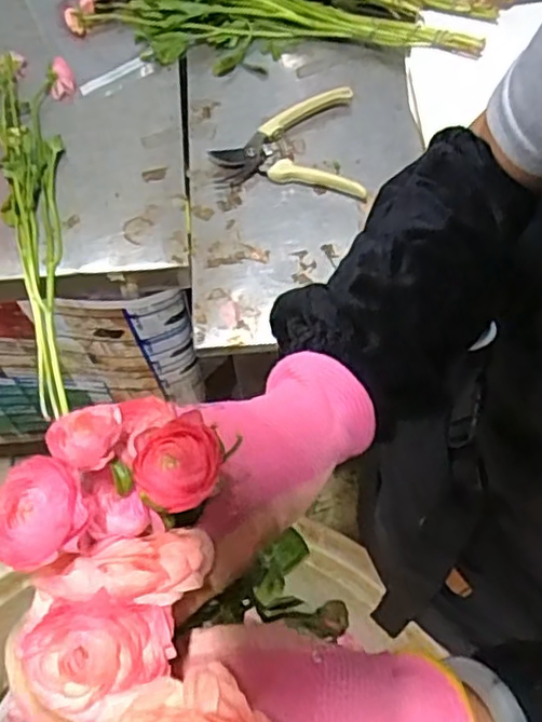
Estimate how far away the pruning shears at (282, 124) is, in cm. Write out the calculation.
Opposite edges: (209, 153), (368, 197)
Actual size across the line of sight ≈ 17.0 cm
Size in pixels = sqrt((368 - 209)^2 + (197 - 153)^2) = 165 px
Focal length ≈ 700 px
Distance from the camera = focal length * actual size / size in pixels = 700 * 17.0 / 165 = 72.1 cm
